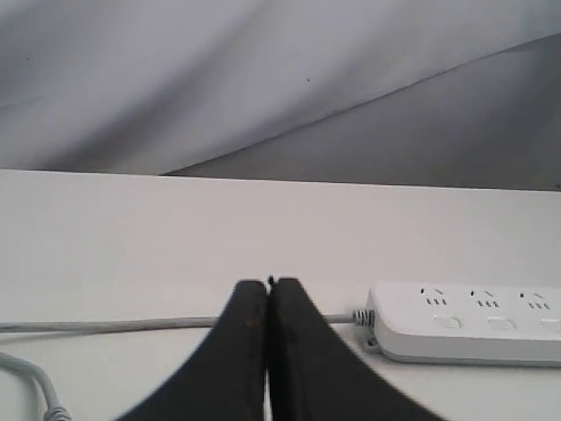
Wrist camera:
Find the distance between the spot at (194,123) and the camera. ~34.1 inches.
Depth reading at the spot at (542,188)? ~40.3 inches.
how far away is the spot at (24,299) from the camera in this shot ~17.5 inches.
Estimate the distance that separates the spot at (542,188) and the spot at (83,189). ~31.3 inches.
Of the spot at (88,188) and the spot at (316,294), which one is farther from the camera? The spot at (88,188).
